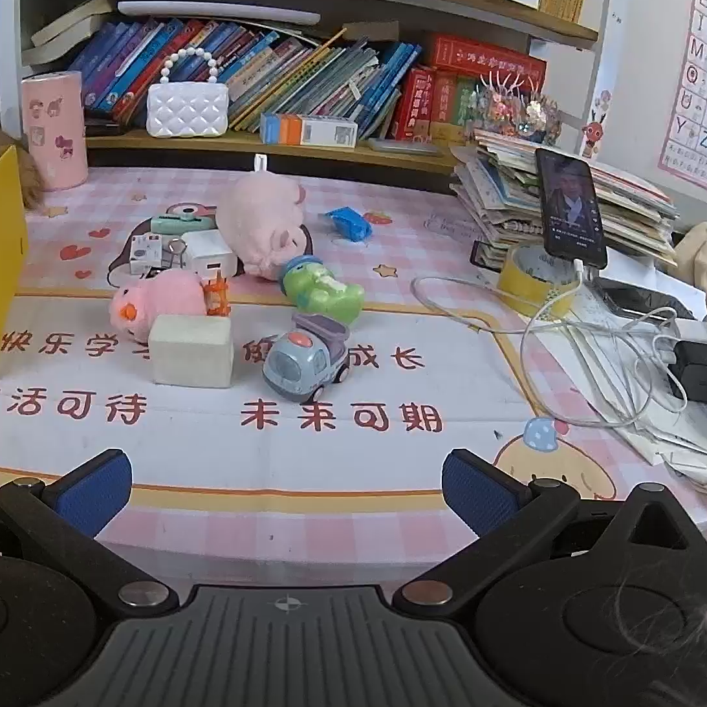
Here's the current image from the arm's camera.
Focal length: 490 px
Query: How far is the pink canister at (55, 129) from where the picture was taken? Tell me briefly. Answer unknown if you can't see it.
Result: The camera is 22 inches from the pink canister at (55, 129).
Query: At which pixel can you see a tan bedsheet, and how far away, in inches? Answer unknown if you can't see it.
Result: unknown
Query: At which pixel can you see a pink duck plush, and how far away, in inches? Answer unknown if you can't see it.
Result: (157, 306), 13 inches
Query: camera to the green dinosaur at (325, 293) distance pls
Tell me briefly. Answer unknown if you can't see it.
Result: 14 inches, roughly.
